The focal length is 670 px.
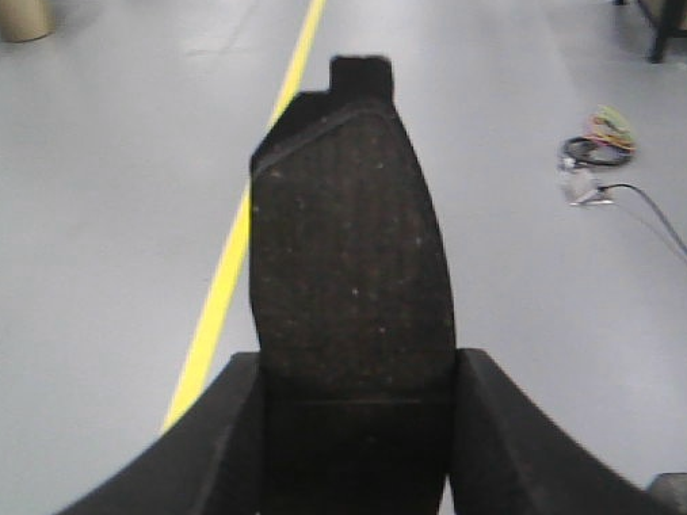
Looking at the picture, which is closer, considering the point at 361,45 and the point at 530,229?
the point at 530,229

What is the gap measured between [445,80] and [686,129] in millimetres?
861

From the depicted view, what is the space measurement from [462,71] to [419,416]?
263.2 centimetres

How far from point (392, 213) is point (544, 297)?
5.144 ft

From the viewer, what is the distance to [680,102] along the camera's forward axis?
2277 mm

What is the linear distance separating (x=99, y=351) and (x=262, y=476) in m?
1.573

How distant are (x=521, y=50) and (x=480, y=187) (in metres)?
1.011

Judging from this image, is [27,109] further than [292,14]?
No

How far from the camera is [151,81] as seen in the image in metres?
2.719

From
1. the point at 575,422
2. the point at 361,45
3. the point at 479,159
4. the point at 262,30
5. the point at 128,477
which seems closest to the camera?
the point at 128,477

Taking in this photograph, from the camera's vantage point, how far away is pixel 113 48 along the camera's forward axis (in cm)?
303.9

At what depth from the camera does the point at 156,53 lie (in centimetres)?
295.4

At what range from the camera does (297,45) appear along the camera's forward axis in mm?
2898

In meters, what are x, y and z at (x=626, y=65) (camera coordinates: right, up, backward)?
(1.082, 0.734, -2.525)

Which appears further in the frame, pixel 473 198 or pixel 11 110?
pixel 11 110

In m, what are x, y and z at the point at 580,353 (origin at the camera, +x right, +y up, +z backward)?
(0.520, -0.210, -1.470)

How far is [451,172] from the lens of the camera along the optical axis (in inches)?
80.69

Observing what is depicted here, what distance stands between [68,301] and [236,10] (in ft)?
6.816

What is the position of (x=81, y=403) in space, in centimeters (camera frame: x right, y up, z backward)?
(-55.9, -31.2, -146.8)

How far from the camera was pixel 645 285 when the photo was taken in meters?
1.613

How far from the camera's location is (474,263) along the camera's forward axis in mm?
1722

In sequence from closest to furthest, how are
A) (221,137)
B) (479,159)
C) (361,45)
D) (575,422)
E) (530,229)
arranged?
(575,422) → (530,229) → (479,159) → (221,137) → (361,45)

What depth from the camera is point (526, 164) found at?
2058mm
